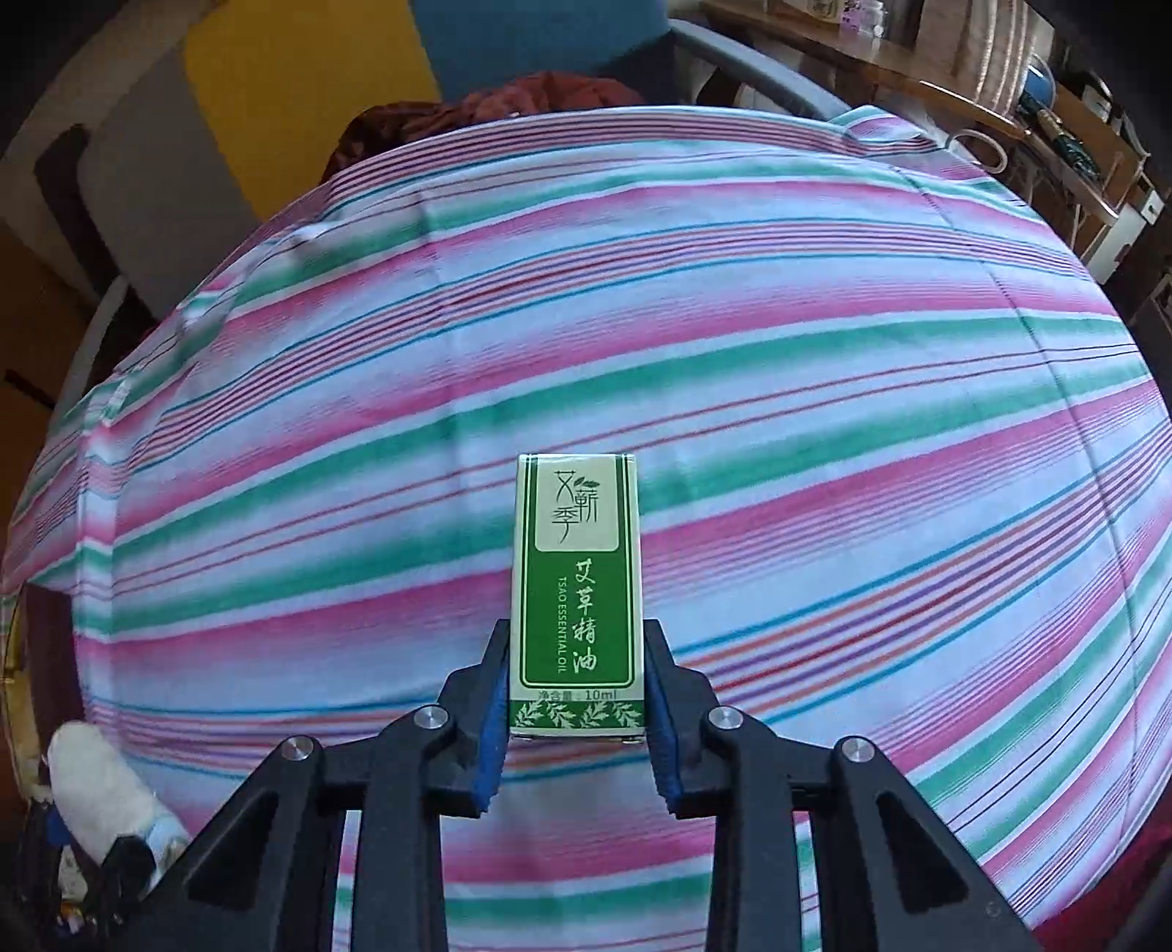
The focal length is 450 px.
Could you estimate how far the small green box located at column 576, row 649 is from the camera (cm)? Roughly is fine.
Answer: 10 centimetres
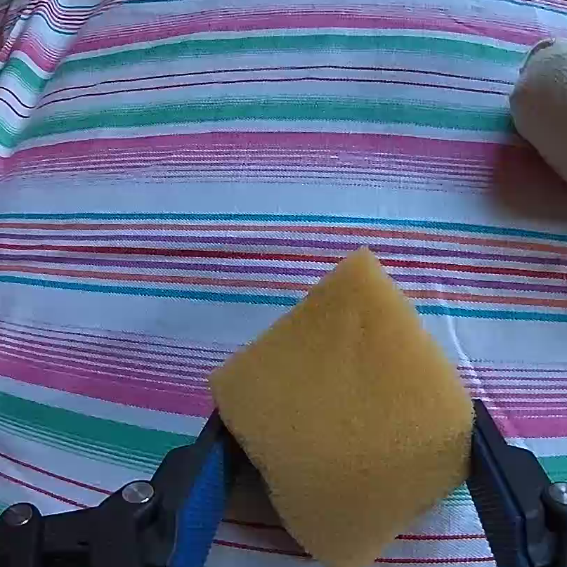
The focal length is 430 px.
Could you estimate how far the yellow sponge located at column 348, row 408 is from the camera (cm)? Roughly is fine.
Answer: 10 centimetres
